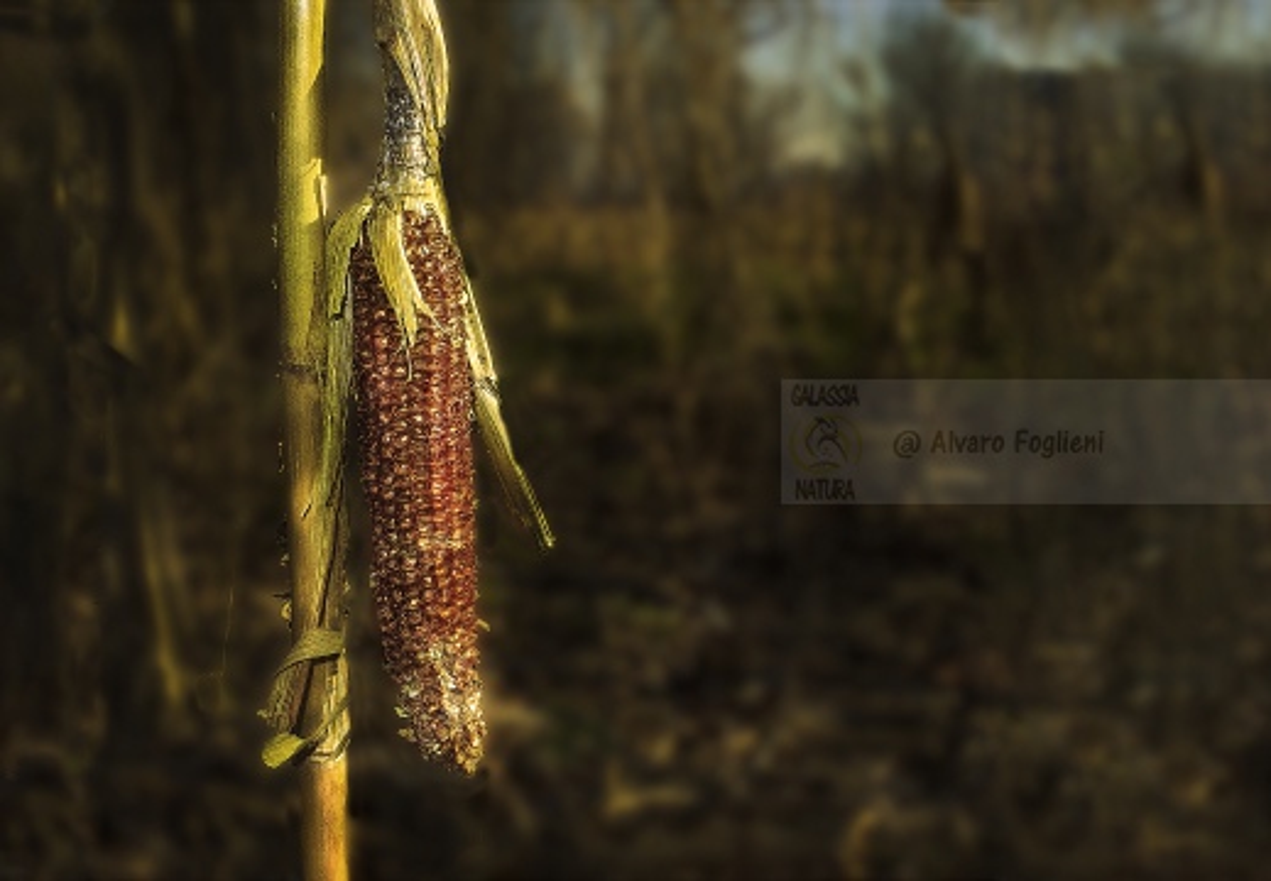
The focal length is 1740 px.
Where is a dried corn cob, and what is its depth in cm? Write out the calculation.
Position in the image: (419, 493)
Endpoints: (405, 219), (444, 762)
Span in pixels = sqrt((444 - 405)^2 + (762 - 219)^2) = 544 px
True span ≈ 17.5 cm
Depth = focal length * true span / span in pixels = 1740 * 17.5 / 544 = 56.0 cm
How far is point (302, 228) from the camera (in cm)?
54.6
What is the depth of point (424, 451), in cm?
55.6
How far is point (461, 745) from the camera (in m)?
0.57
